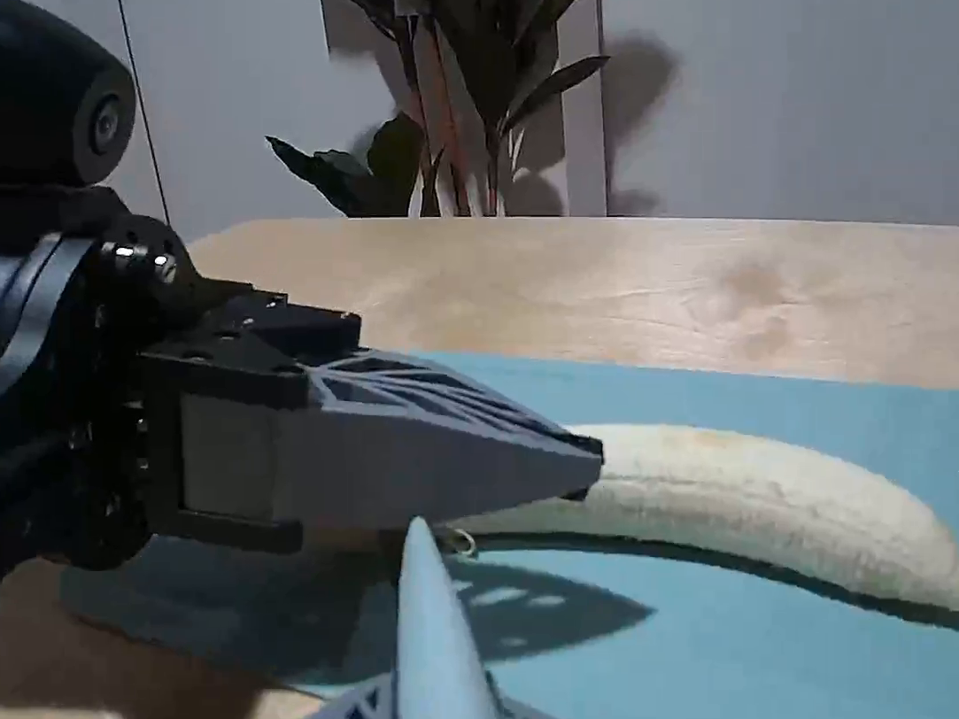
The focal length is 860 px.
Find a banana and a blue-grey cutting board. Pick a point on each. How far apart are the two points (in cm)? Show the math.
Banana: at (748, 497), depth: about 19.3 cm
Blue-grey cutting board: at (780, 705), depth: about 16.6 cm
Difference across the image: about 4.0 cm
Depth difference = 19.3 - 16.6 = 2.7 cm
Distance = sqrt(difference across the image^2 + depth difference^2) = sqrt(4.0^2 + 2.7^2) = 4.8 cm
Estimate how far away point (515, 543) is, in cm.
22.8
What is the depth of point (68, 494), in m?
0.16
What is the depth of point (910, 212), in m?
1.44
